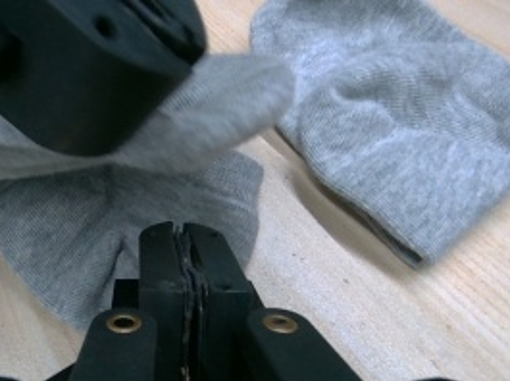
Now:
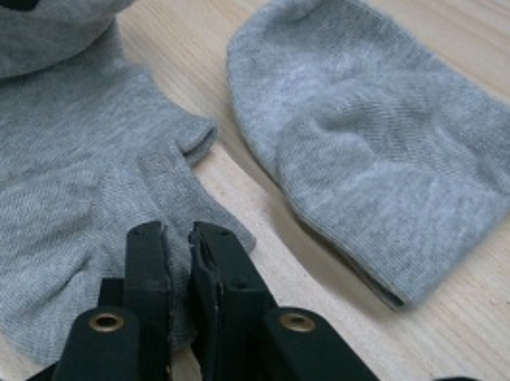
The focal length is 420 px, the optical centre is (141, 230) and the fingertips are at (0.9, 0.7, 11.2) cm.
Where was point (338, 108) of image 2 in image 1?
[358, 77]
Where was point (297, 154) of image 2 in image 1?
[318, 122]
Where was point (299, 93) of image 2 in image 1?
[320, 67]
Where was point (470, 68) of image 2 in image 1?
[493, 40]
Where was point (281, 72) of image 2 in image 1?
[303, 47]
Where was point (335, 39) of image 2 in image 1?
[357, 15]
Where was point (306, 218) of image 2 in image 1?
[327, 181]
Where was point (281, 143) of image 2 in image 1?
[303, 112]
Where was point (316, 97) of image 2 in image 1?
[337, 68]
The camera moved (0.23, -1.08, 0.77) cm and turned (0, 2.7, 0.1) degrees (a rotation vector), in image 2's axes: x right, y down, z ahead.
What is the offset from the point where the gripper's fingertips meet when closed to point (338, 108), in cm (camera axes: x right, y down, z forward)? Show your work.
Same point in image 1: (358, 77)
Lens distortion: small
Without the rotation = (358, 77) rotated by (0, -2.7, -0.1) degrees = (333, 80)
Parallax in y = 80 − 108 = -28 px
Pixels from centre = 80 − 230 = -150 px
Depth = (focal length × move down − pixels from centre × move ahead) / parallax = (420 × (-1.08) − (-150) × 0.77) / (-28) = (-453.6 − (-115.5)) / (-28) = -338.1 / (-28) = 12.1 cm
Right of the camera = (x − centre x) × depth / focal length = (338 − 141) × 12.1 / 420 = 5.7 cm
Down from the camera = (y − centre y) × depth / focal length = (108 − 230) × 12.1 / 420 = -3.5 cm
Offset = (right, down, depth) − fingertips = (5.7, -3.5, 12.1) − (0.9, 0.7, 11.2) = (4.8, -4.2, 0.9) cm
If I closed now, would that point be between the fingertips? no
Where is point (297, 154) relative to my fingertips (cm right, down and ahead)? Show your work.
Same point in image 1: (318, 122)
Lens distortion: small
Without the rotation = (318, 122) rotated by (0, -2.7, -0.1) degrees = (295, 124)
Parallax in y = 124 − 154 = -30 px
Pixels from centre = 124 − 230 = -106 px
Depth = (focal length × move down − pixels from centre × move ahead) / parallax = (420 × (-1.08) − (-106) × 0.77) / (-30) = (-453.6 − (-81.62)) / (-30) = -371.98 / (-30) = 12.4 cm
Right of the camera = (x − centre x) × depth / focal length = (297 − 141) × 12.4 / 420 = 4.6 cm
Down from the camera = (y − centre y) × depth / focal length = (154 − 230) × 12.4 / 420 = -2.2 cm
Offset = (right, down, depth) − fingertips = (4.6, -2.2, 12.4) − (0.9, 0.7, 11.2) = (3.7, -2.9, 1.2) cm
If I closed now, would that point be between the fingertips? no
